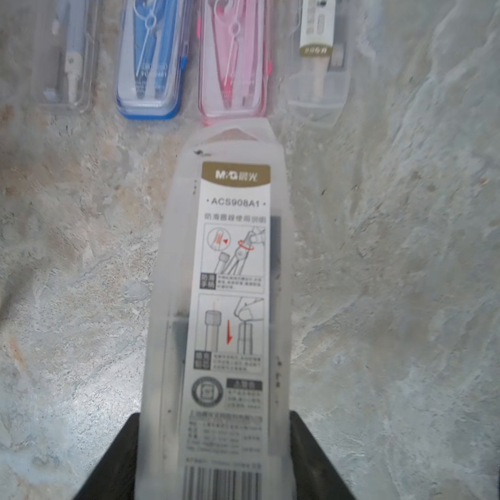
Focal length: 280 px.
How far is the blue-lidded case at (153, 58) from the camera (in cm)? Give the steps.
True size ≈ 5.2 cm
Edge pixels: (118, 56), (186, 61)
Size in the image = √((186 − 118)² + (61 − 56)²) = 68 px
Depth = focal length × true size / size in the image = 280 × 5.2 / 68 = 21.4 cm
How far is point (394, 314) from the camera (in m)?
0.197
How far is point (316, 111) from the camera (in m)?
0.211
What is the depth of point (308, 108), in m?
0.211
